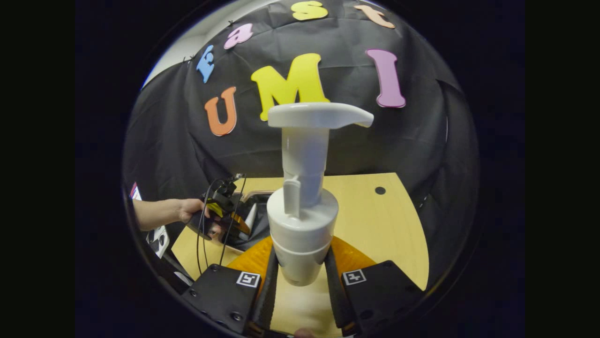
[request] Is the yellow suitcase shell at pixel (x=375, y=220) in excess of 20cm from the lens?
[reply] Yep.
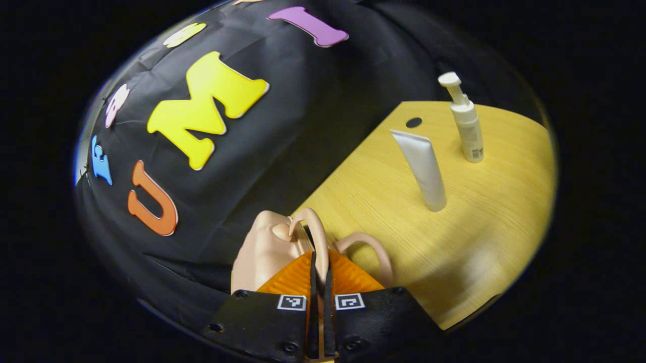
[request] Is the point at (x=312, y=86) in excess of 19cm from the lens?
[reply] Yep.
